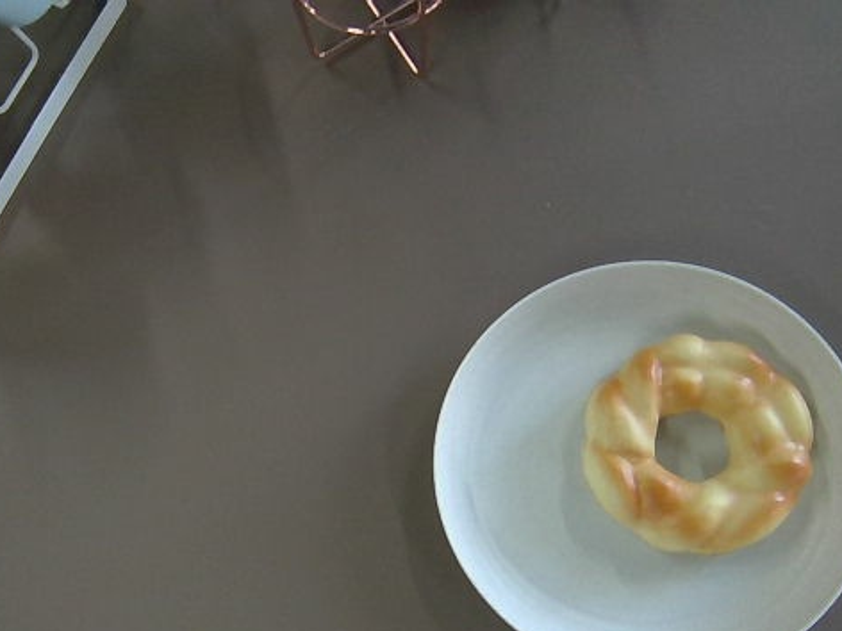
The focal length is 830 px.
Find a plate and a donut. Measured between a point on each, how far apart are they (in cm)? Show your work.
Plate: at (623, 606), depth ≈ 40.3 cm
Donut: at (714, 516), depth ≈ 38.3 cm
Gap across the image ≈ 5.8 cm
Depth gap = 40.3 - 38.3 = 2.0 cm
Straight-line distance = √(gap across the image² + depth gap²) = √(5.8² + 2.0²) = 6.1 cm
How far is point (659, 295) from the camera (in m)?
0.410
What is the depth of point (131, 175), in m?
0.472
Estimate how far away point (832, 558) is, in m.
0.383
